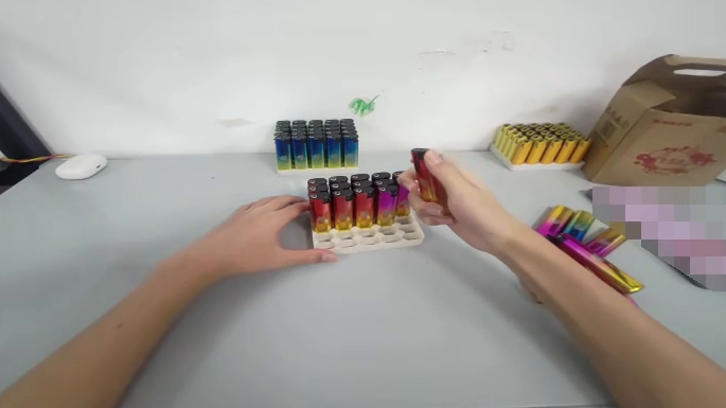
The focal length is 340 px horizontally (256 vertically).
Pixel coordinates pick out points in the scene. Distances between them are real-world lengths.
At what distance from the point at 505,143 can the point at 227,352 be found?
47.2 cm

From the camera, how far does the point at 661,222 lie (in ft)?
1.75

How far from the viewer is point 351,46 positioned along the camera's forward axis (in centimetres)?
39.7

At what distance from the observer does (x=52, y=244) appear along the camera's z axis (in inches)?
16.12

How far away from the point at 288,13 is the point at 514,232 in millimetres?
408

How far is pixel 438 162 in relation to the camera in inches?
11.06

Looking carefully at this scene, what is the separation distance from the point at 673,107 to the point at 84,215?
0.79m

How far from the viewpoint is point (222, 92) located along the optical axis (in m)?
0.44

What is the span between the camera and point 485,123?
0.51 metres

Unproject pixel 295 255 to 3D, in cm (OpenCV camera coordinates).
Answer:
(-6.6, 6.2, 34.3)

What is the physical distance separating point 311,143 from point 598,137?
1.323 ft

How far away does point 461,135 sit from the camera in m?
0.52

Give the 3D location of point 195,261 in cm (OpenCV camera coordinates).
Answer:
(-13.7, 5.9, 29.0)

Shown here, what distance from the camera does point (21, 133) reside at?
1.511ft

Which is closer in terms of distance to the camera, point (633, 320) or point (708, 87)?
point (633, 320)

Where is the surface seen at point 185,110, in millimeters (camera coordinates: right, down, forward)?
(-264, -182, 462)

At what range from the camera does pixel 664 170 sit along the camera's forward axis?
455 mm

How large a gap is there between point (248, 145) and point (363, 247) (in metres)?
0.30

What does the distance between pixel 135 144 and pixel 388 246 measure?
450 millimetres
